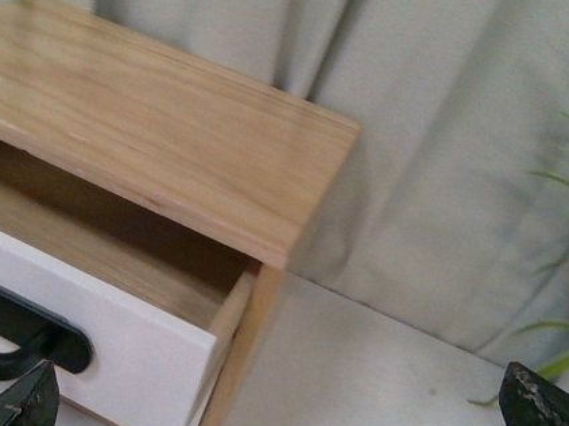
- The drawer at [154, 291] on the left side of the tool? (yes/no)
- Yes
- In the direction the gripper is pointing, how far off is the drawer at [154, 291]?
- Roughly 8.7 inches ahead of the tips.
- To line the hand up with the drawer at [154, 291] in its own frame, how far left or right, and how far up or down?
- You'd move 2.2 inches left and 5.1 inches down.
